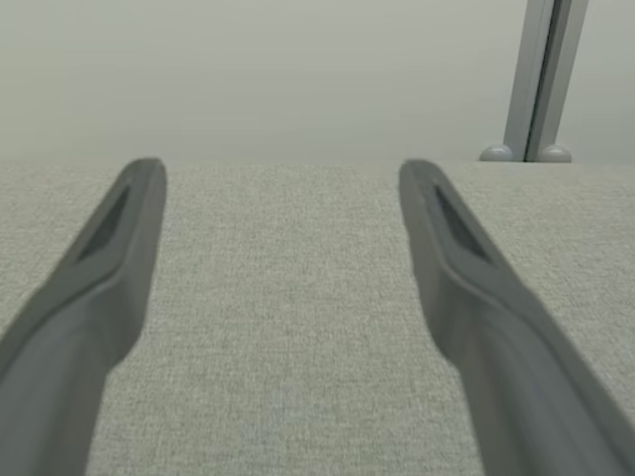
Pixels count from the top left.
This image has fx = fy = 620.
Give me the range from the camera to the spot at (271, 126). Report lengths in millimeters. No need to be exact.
approx. 757 mm
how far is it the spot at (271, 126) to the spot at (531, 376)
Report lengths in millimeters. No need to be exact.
approx. 708 mm
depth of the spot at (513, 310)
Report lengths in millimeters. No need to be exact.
approx. 77 mm
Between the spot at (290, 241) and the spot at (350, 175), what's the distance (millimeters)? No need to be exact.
approx. 97 mm
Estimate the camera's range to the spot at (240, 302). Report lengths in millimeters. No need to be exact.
approx. 311 mm
